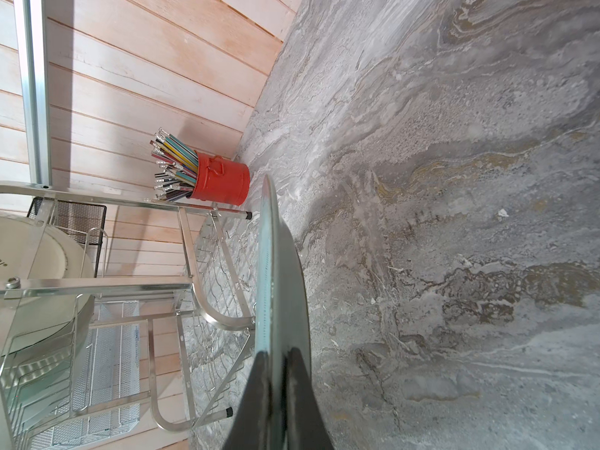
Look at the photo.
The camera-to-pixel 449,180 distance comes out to 0.248 m.
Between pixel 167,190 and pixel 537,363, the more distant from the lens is pixel 167,190.
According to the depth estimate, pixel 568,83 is 0.197 m from the camera.
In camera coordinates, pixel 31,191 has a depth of 0.297 m.
